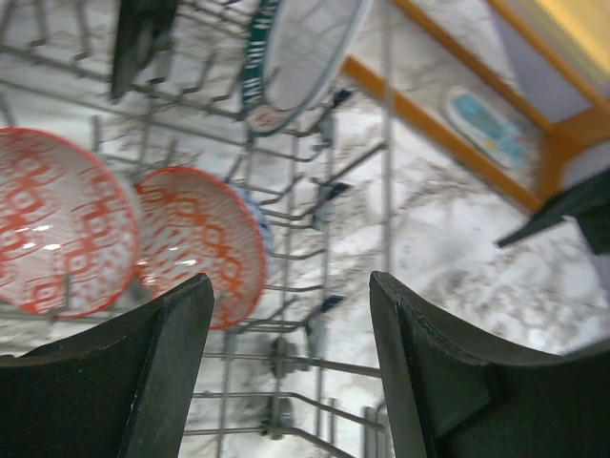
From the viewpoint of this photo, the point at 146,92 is 13.7 inches away.
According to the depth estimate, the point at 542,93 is 25.1 inches from the camera.
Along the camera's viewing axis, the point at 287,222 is 15.2 inches out.
